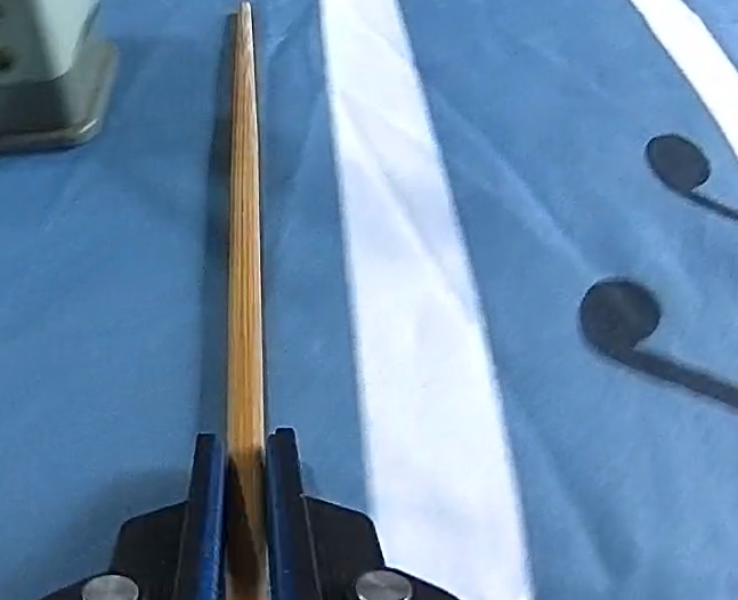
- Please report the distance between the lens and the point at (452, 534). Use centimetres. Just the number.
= 12.5
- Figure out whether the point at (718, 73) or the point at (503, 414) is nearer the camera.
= point at (503, 414)
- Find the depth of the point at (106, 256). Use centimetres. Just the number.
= 16.3
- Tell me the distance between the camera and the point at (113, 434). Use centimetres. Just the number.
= 13.3
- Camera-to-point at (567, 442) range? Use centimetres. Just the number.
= 13.8
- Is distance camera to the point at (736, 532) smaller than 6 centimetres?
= no
